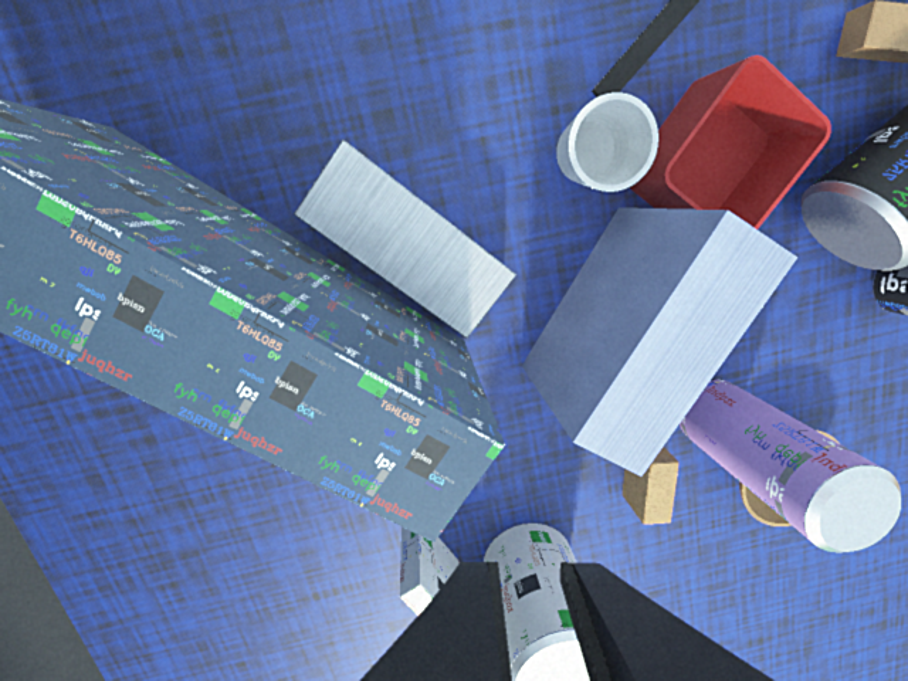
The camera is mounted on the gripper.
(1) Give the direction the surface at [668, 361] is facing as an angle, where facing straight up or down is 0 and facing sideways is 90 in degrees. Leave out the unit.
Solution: 0
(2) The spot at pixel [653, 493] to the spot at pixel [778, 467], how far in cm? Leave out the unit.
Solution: 9.4
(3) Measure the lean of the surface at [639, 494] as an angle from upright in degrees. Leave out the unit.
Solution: 1
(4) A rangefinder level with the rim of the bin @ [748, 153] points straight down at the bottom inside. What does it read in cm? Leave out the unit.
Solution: 4.8
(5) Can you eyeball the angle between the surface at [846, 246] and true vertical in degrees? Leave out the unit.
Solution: 0
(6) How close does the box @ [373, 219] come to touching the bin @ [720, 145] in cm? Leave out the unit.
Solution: 9.9
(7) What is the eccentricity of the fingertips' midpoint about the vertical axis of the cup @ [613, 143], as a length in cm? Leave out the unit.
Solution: 13.9
